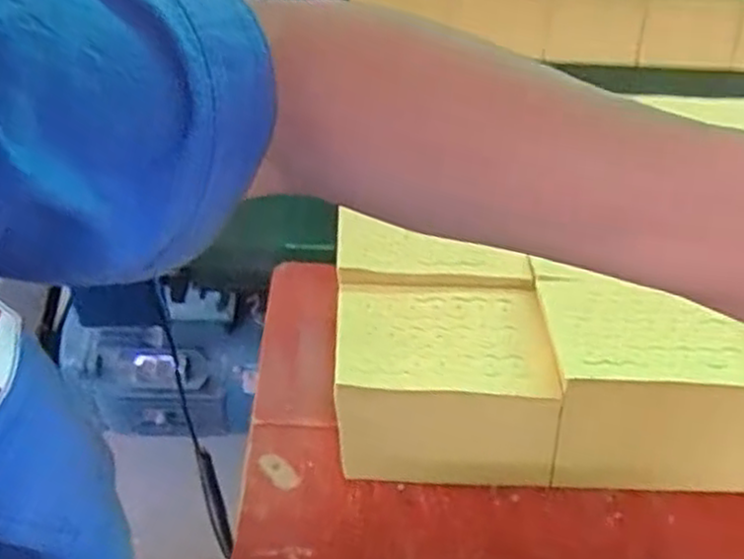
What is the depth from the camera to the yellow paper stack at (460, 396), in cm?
61.0
